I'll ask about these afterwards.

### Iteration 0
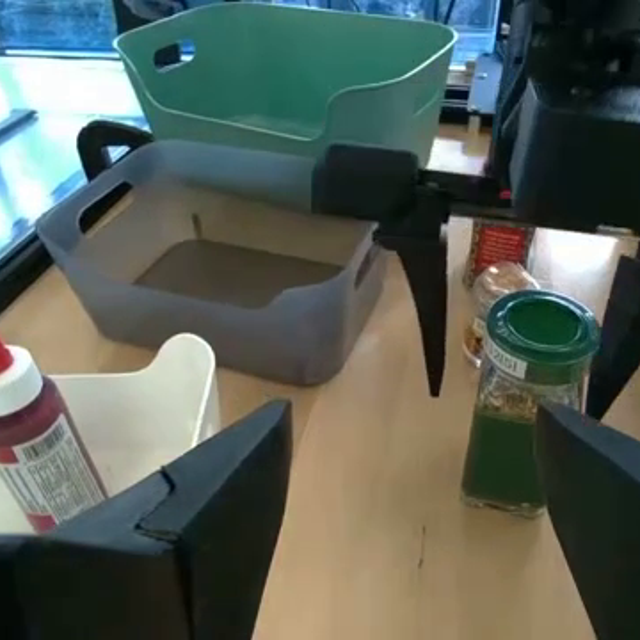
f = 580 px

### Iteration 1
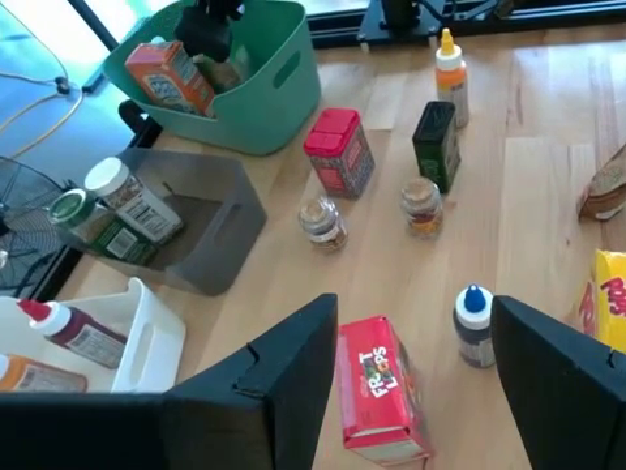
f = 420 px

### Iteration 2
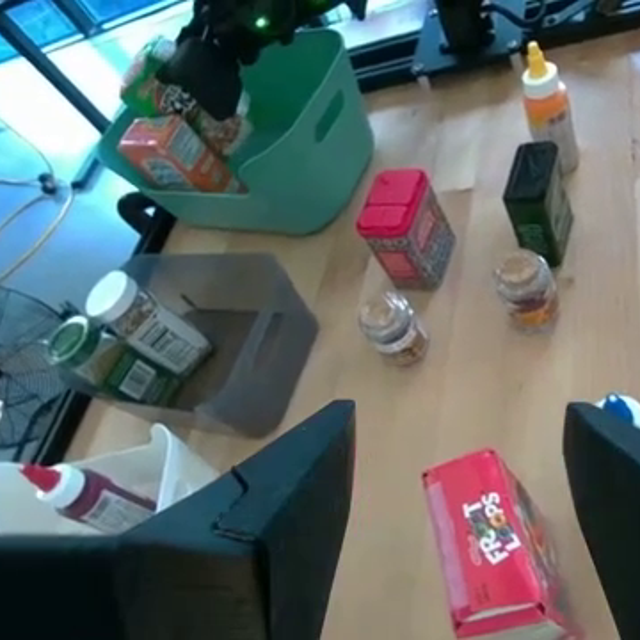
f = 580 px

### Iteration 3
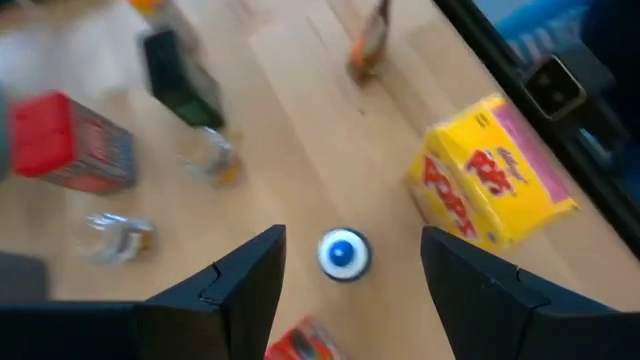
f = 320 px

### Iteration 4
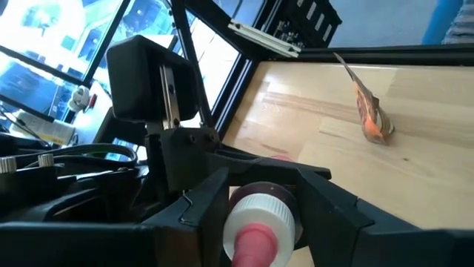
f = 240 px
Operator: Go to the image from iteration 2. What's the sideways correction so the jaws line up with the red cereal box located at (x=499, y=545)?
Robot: Estimate: 29 mm to the right.
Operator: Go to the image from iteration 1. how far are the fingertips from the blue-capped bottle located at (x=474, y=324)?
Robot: Around 193 mm, I'd say.
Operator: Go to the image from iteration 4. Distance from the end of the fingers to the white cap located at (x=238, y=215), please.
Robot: Close to 28 mm.
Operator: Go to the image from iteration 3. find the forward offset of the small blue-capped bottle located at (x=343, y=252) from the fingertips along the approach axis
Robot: Around 60 mm forward.
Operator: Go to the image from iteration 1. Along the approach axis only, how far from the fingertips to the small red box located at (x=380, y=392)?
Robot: The small red box located at (x=380, y=392) is 103 mm ahead.
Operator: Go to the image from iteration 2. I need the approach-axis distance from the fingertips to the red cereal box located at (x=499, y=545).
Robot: 100 mm ahead.
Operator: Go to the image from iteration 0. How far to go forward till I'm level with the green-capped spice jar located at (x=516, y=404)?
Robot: About 110 mm.
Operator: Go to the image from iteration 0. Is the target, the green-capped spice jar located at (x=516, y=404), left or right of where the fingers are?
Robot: Should be right.
